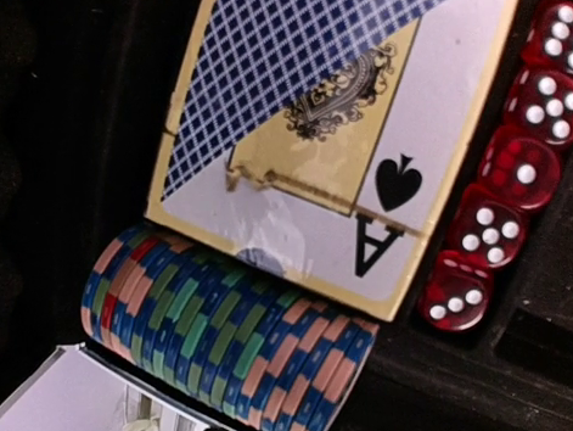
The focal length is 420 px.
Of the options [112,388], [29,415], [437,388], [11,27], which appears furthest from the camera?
[112,388]

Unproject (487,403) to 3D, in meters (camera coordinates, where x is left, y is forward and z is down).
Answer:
(-0.065, 0.114, 0.060)

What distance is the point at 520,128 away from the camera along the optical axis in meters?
0.080

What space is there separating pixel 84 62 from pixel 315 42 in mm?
52

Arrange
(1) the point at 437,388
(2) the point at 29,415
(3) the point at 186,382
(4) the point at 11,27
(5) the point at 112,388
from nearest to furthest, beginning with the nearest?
(4) the point at 11,27 → (3) the point at 186,382 → (1) the point at 437,388 → (2) the point at 29,415 → (5) the point at 112,388

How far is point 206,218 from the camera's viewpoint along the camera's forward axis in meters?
0.095

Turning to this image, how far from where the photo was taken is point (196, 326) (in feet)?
0.305

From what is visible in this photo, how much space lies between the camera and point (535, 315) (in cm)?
10.2

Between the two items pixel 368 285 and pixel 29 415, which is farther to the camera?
pixel 29 415

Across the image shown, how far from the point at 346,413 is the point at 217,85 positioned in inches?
3.83

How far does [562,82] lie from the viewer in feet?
0.237

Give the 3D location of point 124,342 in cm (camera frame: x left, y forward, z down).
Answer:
(4.1, 9.7, 3.2)

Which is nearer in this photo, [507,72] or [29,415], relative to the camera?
[507,72]

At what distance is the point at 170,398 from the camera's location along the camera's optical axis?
4.54 inches

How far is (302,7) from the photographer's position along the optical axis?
7.8 centimetres

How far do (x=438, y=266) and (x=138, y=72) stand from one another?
0.083 meters

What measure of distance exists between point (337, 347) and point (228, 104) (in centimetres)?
6.0

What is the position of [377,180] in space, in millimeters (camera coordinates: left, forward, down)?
(-18, 82, -7)

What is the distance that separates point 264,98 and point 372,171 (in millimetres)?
27

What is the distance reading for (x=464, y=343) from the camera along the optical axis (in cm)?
9.7

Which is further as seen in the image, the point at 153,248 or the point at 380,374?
the point at 380,374

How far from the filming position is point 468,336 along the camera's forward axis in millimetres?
98

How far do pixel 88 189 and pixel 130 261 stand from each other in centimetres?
2.1
